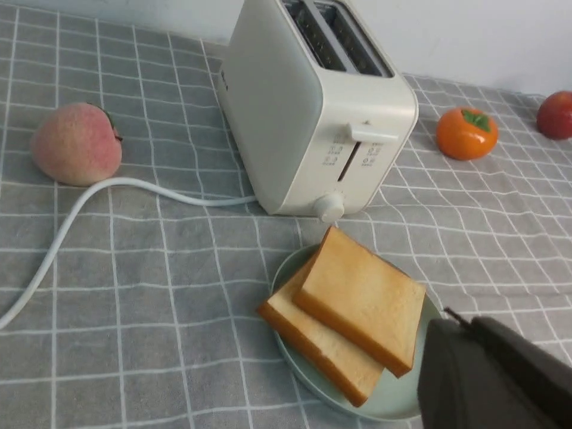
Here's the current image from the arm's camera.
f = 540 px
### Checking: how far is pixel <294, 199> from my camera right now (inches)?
About 21.6 in from the camera.

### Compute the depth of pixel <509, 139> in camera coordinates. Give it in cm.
I'd estimate 93.7 cm.

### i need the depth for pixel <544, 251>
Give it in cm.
74.3 cm.

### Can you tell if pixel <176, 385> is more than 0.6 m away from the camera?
no

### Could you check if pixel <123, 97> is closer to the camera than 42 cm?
no

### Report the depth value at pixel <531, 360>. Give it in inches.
Estimated at 3.9 in.

